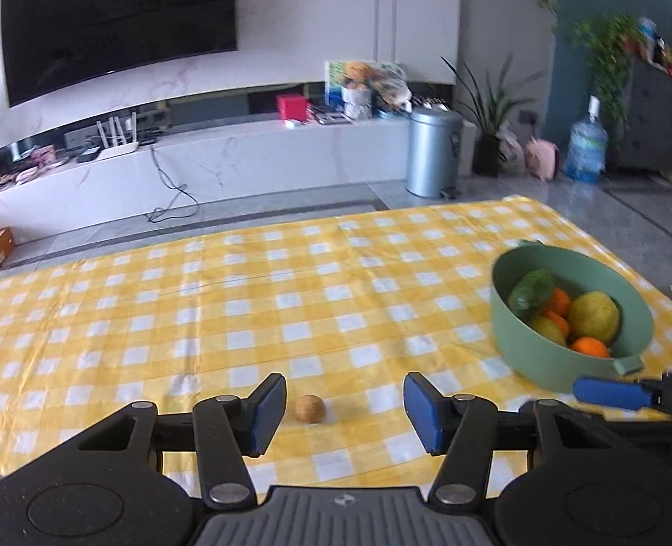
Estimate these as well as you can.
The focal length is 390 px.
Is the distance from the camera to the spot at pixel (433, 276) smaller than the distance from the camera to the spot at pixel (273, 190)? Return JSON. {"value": true}
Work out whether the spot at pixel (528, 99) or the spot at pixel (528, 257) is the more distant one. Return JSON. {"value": "spot at pixel (528, 99)"}
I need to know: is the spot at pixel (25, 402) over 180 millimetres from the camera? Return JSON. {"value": true}
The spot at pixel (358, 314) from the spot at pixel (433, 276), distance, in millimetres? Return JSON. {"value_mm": 133}
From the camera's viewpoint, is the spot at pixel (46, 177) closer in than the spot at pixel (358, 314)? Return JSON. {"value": false}
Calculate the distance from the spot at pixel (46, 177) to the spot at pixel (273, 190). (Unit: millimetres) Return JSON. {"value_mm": 1141}
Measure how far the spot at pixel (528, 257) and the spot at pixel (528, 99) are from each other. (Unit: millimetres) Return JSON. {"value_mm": 2274}
